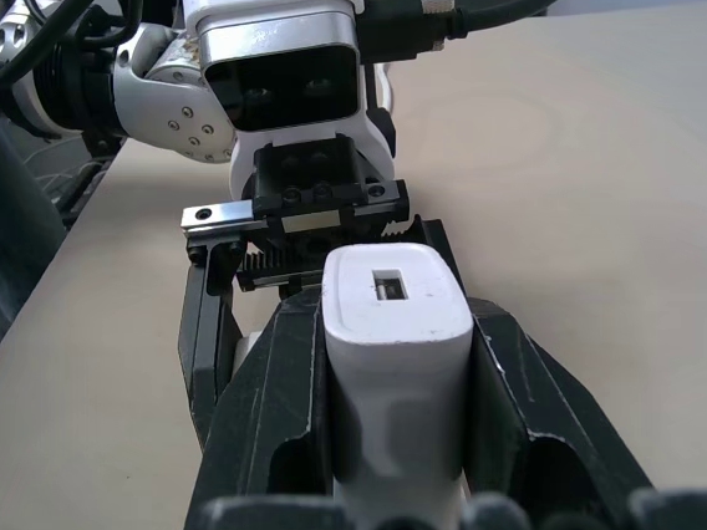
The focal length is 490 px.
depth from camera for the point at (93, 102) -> 238 mm
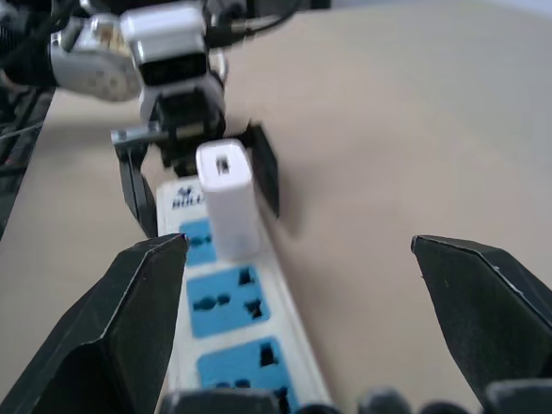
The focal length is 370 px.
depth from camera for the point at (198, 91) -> 260 mm
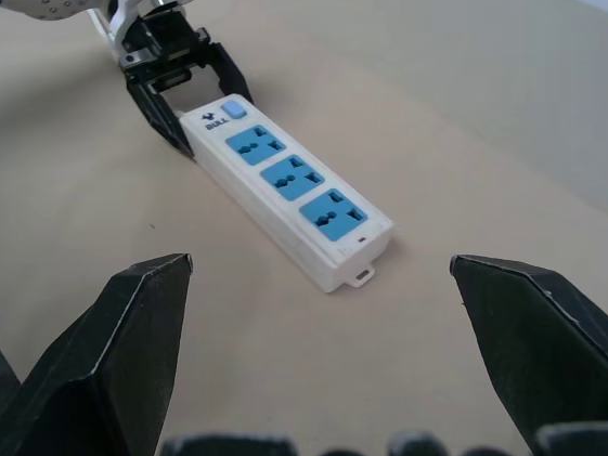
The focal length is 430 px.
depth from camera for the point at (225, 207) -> 322 mm
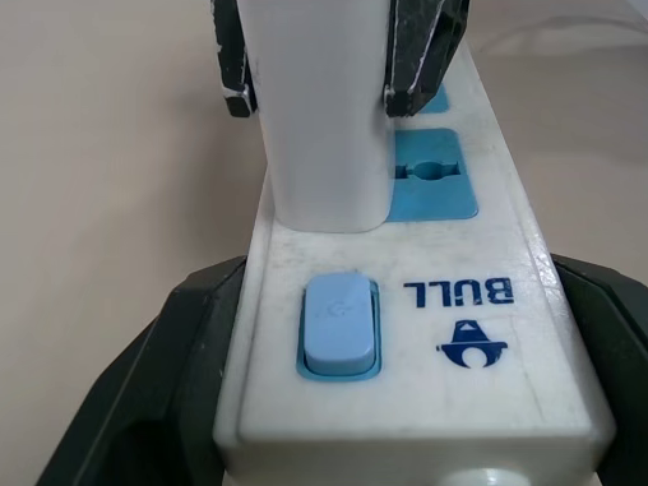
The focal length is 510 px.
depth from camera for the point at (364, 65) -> 78 mm
